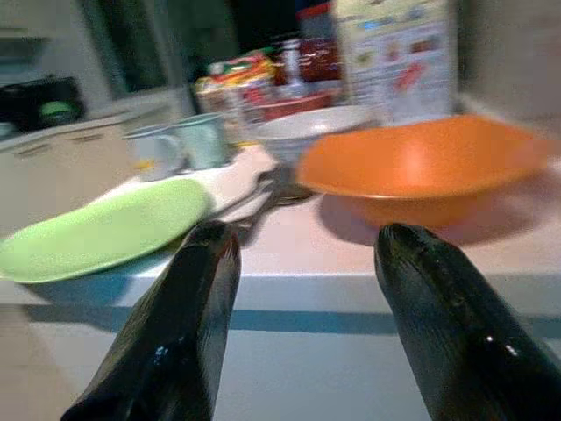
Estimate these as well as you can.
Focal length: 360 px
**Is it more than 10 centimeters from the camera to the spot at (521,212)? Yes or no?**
Yes

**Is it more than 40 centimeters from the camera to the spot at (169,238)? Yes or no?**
No

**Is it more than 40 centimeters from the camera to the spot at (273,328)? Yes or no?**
No

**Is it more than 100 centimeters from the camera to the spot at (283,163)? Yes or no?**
No

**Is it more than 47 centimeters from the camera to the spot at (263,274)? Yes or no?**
No

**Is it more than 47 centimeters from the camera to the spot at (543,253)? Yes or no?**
No

